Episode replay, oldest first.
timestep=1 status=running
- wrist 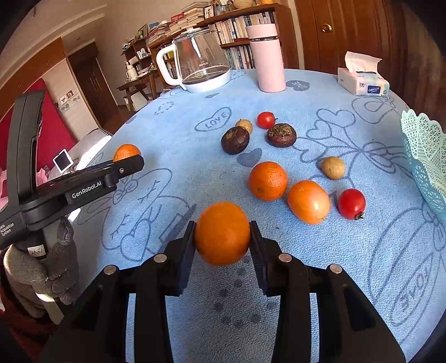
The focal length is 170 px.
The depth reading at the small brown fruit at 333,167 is 152 millimeters.
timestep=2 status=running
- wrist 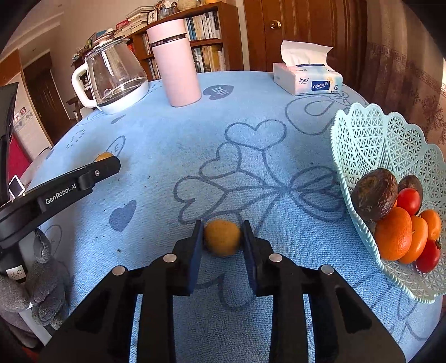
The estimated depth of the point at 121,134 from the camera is 248 millimeters.
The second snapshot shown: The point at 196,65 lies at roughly 1017 millimeters from the camera.
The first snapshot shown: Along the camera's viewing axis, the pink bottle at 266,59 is 277 millimeters out.
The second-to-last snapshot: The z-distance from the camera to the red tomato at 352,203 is 120 millimeters.
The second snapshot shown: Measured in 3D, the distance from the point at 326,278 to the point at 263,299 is 52 millimeters.
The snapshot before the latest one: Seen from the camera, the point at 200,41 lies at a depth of 340 millimeters.
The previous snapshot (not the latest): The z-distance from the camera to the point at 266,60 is 280 millimeters.
